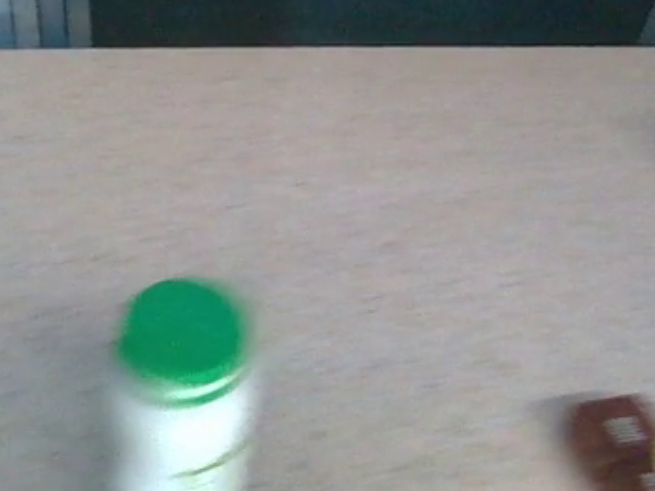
<question>Tell me whether the white bottle at (180, 431) sits left of the fingers. (Y/N)</question>
<answer>Y</answer>
<question>Distance the end effector must still advance to come level with the white bottle at (180, 431), in millimetres? Roughly is fine.</question>
<answer>Around 92 mm forward.</answer>
<question>For a straight-on approach to the red box at (620, 456), what lateral and vertical repositioning does the gripper need first, in millimetres? Roughly is fine.</question>
<answer>Just 132 mm right and 176 mm down.</answer>
